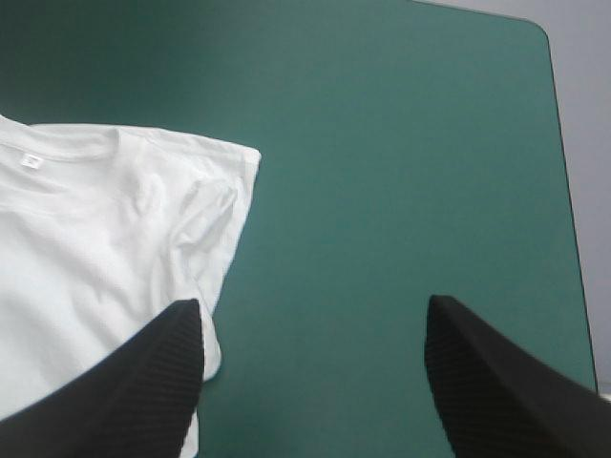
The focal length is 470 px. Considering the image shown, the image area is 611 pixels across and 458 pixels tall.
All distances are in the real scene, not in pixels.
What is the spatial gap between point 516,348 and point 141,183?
428 millimetres

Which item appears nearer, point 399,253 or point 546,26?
point 399,253

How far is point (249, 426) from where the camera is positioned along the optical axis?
39.4cm

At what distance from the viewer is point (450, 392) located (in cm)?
10.5

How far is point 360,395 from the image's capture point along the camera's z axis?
0.42 metres

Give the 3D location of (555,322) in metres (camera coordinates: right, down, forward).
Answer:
(0.245, 0.113, 0.465)

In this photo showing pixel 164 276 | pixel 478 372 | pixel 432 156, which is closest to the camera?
pixel 478 372

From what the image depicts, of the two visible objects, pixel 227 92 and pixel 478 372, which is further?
pixel 227 92

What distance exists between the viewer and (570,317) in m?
0.47

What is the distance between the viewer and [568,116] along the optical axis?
602mm

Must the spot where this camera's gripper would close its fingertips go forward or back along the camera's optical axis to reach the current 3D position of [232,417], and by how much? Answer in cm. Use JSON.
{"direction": "forward", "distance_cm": 27.3}

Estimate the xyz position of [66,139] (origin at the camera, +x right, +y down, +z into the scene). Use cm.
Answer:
(-23.8, -6.7, 47.5)

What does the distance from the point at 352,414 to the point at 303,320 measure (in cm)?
9.0

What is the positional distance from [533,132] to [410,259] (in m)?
0.23

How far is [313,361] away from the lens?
42.2 cm

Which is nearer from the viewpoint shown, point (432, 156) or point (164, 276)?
point (164, 276)

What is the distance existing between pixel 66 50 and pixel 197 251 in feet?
0.92

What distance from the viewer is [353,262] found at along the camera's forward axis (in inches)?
18.35

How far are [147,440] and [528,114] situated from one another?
1.939 feet

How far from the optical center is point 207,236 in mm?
457

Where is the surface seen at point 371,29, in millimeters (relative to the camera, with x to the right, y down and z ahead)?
(85, -225, 600)

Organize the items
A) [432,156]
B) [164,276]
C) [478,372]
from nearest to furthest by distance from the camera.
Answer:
[478,372] → [164,276] → [432,156]

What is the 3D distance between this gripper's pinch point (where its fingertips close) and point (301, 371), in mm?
316

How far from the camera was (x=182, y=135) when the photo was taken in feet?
1.64

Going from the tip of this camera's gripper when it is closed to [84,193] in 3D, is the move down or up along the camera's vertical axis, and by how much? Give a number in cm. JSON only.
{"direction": "up", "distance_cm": 4.5}

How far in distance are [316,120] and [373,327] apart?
0.769 ft

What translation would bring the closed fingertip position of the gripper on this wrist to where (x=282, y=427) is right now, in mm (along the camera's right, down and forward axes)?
(-20, 153, 275)
